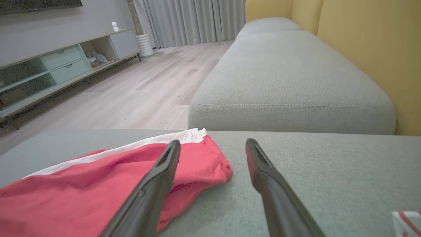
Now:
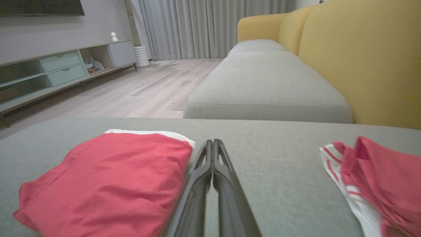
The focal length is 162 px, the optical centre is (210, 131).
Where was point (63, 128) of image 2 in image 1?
[49, 151]
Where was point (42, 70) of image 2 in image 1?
[44, 68]
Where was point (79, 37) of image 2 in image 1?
[79, 30]
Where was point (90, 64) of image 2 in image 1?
[93, 58]
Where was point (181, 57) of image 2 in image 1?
[185, 43]
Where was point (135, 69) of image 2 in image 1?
[139, 60]
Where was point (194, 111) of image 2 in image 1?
[200, 114]
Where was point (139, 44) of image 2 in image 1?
[141, 32]
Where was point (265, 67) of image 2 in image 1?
[282, 53]
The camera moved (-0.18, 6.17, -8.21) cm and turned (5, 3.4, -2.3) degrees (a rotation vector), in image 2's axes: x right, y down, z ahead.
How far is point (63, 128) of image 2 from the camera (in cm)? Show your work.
Same point in image 1: (49, 151)
Lens distortion: too large to triangulate
Depth ≈ 38.8 cm
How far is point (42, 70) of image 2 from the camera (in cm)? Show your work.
Same point in image 1: (44, 68)
Lens distortion: too large to triangulate
Depth ≈ 153.9 cm
